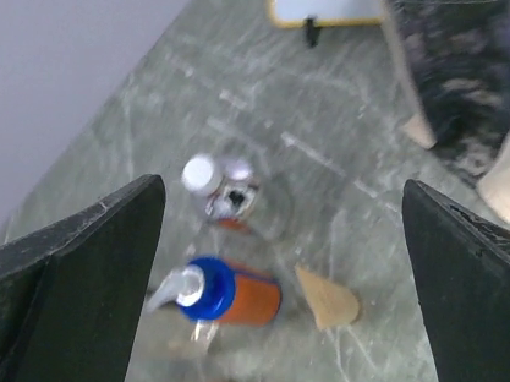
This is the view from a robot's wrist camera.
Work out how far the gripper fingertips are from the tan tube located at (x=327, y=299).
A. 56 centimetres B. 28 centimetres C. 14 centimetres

B

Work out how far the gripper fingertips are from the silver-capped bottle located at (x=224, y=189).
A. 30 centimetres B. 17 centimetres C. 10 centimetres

A

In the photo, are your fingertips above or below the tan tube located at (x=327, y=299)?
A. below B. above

B

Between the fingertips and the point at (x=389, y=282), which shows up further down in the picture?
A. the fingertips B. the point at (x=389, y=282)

B

